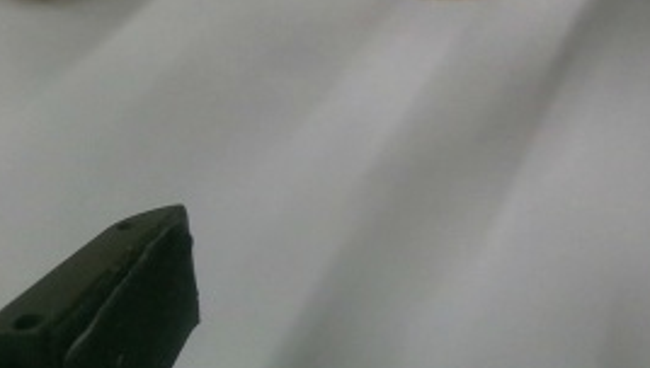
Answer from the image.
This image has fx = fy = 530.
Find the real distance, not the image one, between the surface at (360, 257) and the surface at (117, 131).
9.2 centimeters

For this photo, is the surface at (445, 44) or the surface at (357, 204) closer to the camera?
The surface at (357, 204)

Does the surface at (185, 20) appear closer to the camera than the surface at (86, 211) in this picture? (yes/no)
No

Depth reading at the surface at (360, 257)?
16.4 centimeters

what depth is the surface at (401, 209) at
17.2 centimeters

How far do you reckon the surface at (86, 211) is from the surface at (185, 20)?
8.4 centimeters

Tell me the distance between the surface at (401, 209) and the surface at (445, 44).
7.6 centimeters

